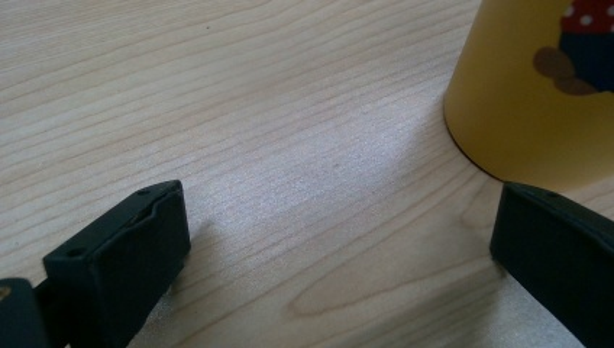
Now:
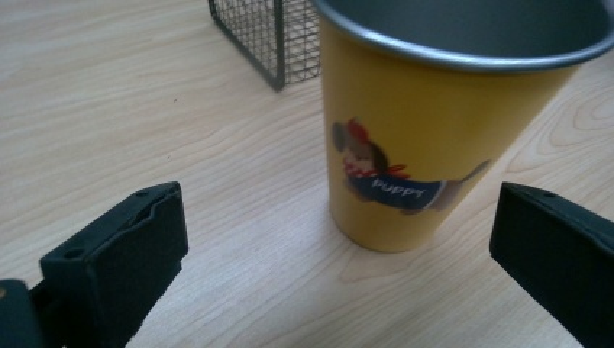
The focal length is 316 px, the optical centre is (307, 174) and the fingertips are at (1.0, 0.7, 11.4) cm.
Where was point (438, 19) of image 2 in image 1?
out of view
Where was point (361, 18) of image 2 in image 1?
out of view
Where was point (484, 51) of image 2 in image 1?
out of view
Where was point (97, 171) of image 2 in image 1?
[111, 39]
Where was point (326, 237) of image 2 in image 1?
[439, 158]
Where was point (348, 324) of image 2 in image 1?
[476, 288]
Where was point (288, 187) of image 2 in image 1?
[381, 83]
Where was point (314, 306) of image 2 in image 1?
[424, 257]
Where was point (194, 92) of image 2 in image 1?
out of view
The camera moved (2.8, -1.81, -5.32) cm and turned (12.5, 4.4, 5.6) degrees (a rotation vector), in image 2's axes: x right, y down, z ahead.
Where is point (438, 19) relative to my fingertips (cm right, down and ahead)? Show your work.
Match in image 1: out of view, so can't triangulate
Depth by eye ≈ 13.2 cm
Right of the camera = (x − centre x) × depth ÷ focal length = (438 − 307) × 13.2 ÷ 316 = 5.5 cm
Down from the camera = (y − centre y) × depth ÷ focal length = (19 − 174) × 13.2 ÷ 316 = -6.5 cm
From the fingertips = (right, down, depth) − fingertips = (5.5, -6.5, 13.2) − (1.0, 0.7, 11.4) = (4.5, -7.2, 1.8) cm
Is that point where the fingertips would close? no
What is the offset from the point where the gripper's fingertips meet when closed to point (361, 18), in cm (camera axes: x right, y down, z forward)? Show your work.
Match in image 1: out of view, so can't triangulate
Depth by eye ≈ 12.5 cm
Right of the camera = (x − centre x) × depth ÷ focal length = (361 − 307) × 12.5 ÷ 316 = 2.1 cm
Down from the camera = (y − centre y) × depth ÷ focal length = (18 − 174) × 12.5 ÷ 316 = -6.2 cm
From the fingertips = (right, down, depth) − fingertips = (2.1, -6.2, 12.5) − (1.0, 0.7, 11.4) = (1.1, -6.9, 1.1) cm
Is that point where the fingertips would close? no
